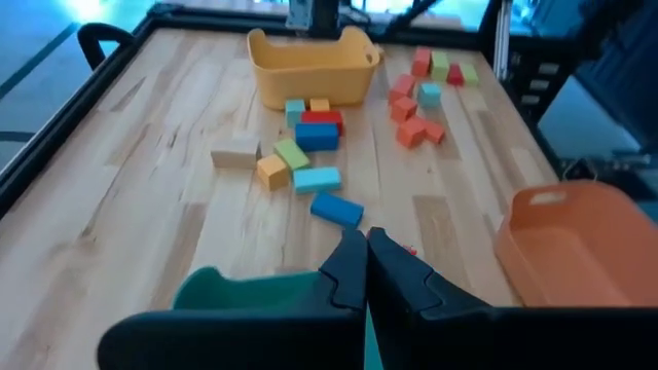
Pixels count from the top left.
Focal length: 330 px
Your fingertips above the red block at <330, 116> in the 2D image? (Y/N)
N
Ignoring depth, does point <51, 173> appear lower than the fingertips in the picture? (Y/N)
N
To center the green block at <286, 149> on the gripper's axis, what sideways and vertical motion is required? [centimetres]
7.6 centimetres to the left, then 5.3 centimetres down
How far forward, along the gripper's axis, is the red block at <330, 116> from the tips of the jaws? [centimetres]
41.6 centimetres
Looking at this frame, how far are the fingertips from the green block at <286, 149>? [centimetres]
37.5 centimetres
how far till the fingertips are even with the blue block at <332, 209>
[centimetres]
27.7 centimetres
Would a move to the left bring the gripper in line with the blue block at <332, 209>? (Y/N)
Y
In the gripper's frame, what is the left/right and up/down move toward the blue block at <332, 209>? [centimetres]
1.1 centimetres to the left, then 10.7 centimetres down
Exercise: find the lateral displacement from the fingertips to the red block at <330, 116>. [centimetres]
1.4 centimetres to the left
